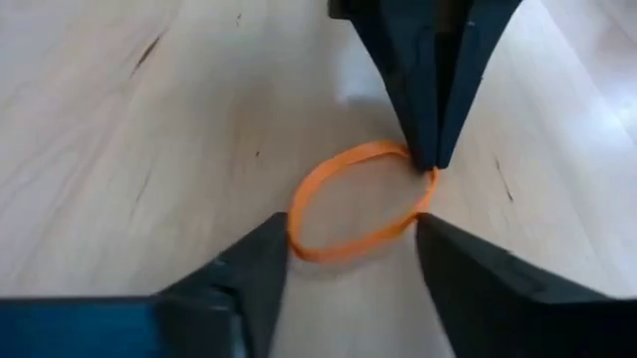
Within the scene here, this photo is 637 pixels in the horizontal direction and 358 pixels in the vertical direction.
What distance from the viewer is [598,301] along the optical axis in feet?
0.142

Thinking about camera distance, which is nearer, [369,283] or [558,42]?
[369,283]

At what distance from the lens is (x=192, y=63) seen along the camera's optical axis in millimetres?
153

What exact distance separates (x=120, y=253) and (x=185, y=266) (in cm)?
2.0

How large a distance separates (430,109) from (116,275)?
11.7 centimetres

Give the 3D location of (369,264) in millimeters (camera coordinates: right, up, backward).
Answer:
(17, -29, -111)

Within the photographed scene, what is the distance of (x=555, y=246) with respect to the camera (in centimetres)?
12.4

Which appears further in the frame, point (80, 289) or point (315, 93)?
point (315, 93)

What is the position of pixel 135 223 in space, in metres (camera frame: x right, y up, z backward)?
(-0.061, -0.015, -0.107)

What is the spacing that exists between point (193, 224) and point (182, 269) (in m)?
0.016

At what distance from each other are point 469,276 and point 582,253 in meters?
0.084

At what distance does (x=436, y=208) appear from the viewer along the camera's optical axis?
125mm

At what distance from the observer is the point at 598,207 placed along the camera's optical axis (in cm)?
13.6

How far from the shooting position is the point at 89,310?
3.6cm

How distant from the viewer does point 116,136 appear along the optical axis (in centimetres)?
12.6

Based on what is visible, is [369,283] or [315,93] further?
[315,93]

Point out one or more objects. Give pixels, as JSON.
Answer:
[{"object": "orange rubber band", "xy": [350, 202]}]

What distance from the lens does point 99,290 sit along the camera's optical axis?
0.309ft
